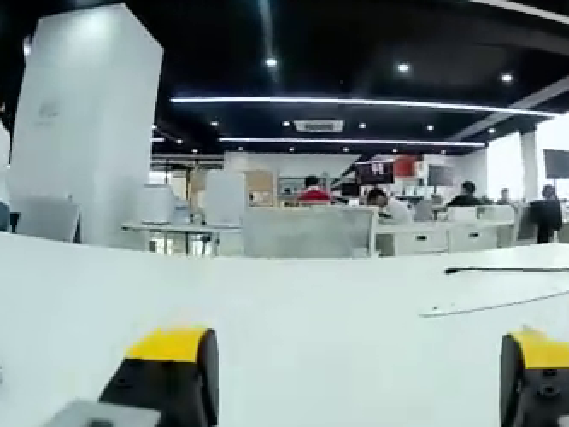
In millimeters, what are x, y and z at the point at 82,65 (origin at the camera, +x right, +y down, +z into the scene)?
(-1673, -1077, 2389)

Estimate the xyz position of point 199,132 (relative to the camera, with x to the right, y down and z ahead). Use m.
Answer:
(-1.382, -1.239, 5.528)

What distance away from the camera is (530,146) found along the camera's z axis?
16.781ft

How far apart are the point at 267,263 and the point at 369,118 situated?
4.802 metres

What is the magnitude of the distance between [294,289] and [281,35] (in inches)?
142.44

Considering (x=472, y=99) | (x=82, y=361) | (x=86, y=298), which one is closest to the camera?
(x=82, y=361)

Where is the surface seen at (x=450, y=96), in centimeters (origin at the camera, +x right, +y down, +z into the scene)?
(259.5, -182.0, 503.7)

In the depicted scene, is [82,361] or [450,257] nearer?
[82,361]

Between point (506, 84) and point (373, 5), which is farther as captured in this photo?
point (506, 84)

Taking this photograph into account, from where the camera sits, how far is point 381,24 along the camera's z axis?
3.259m

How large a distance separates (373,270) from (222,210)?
5.598ft

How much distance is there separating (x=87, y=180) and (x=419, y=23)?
341.1 cm

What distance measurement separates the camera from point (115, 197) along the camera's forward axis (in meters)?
2.718

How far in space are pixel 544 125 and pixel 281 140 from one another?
468.6cm

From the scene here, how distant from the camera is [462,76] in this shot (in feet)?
13.968

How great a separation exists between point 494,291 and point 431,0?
316.6 cm

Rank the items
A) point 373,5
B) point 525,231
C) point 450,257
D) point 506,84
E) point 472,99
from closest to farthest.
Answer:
point 450,257
point 525,231
point 373,5
point 506,84
point 472,99

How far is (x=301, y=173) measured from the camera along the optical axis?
18.300ft

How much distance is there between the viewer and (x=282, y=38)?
12.089 ft

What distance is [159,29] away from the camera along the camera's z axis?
344.0cm

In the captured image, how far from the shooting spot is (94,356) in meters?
0.320

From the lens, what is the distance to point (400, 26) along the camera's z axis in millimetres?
3249

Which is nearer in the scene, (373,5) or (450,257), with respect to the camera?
(450,257)
